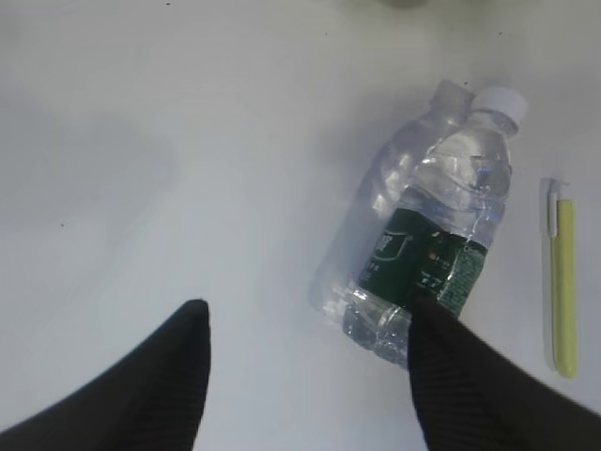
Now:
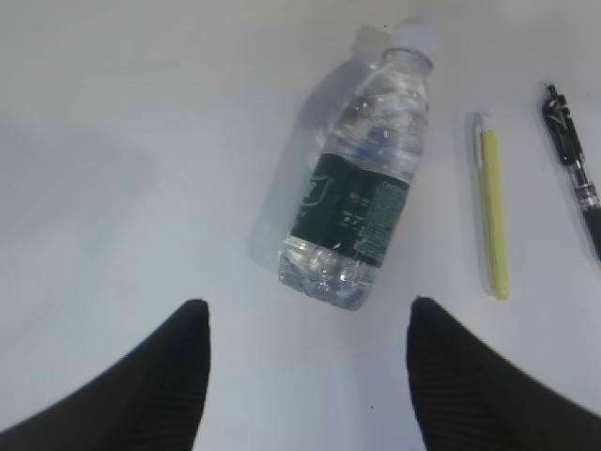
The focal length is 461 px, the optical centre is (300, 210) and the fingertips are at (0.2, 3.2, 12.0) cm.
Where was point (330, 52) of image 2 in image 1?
[408, 103]
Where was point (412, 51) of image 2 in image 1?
[499, 113]
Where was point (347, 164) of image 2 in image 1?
[427, 223]
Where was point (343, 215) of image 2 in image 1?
[421, 276]
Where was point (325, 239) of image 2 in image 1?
[399, 297]
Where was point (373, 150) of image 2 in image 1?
[454, 211]
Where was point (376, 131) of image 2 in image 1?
[458, 191]
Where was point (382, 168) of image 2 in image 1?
[463, 230]
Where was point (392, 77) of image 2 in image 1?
[477, 137]
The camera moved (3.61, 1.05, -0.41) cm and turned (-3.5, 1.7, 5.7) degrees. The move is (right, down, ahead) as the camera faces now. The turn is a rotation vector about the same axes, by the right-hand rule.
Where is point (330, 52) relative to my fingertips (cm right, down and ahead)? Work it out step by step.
Same point in image 1: (408, 103)
Lens distortion: small
With the camera's turn undone = (408, 103) rotated by (3.5, -1.7, -5.7) degrees = (383, 64)
Disparity in x = 383 - 330 = 53 px
Pixels from centre = 383 - 300 = 83 px
Depth = (focal length × move right - pixels from centre × move ahead) / disparity = (461 × 3.61 - 83 × (-0.41)) / 53 = (1664.21 - (-34.03)) / 53 = 1698.24 / 53 = 32.0 cm
Right of the camera = (x - centre x) × depth / focal length = (330 - 300) × 32.0 / 461 = 2.1 cm
Down from the camera = (y - centre y) × depth / focal length = (52 - 210) × 32.0 / 461 = -11.0 cm
From the fingertips = (right, down, depth) - fingertips = (2.1, -11.0, 32.0) - (0.2, 3.2, 12.0) = (1.9, -14.2, 20.0) cm
If I closed now, would that point be between the fingertips? no
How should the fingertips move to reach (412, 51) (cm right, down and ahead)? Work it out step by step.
Same point in image 1: (499, 113)
Lens distortion: small
With the camera's turn undone = (499, 113) rotated by (3.5, -1.7, -5.7) degrees = (474, 66)
Disparity in x = 474 - 412 = 62 px
Pixels from centre = 474 - 300 = 174 px
Depth = (focal length × move right - pixels from centre × move ahead) / disparity = (461 × 3.61 - 174 × (-0.41)) / 62 = (1664.21 - (-71.34)) / 62 = 1735.55 / 62 = 28.0 cm
Right of the camera = (x - centre x) × depth / focal length = (412 - 300) × 28.0 / 461 = 6.8 cm
Down from the camera = (y - centre y) × depth / focal length = (51 - 210) × 28.0 / 461 = -9.7 cm
From the fingertips = (right, down, depth) - fingertips = (6.8, -9.7, 28.0) - (0.2, 3.2, 12.0) = (6.6, -12.9, 16.0) cm
If I closed now, would that point be between the fingertips? no
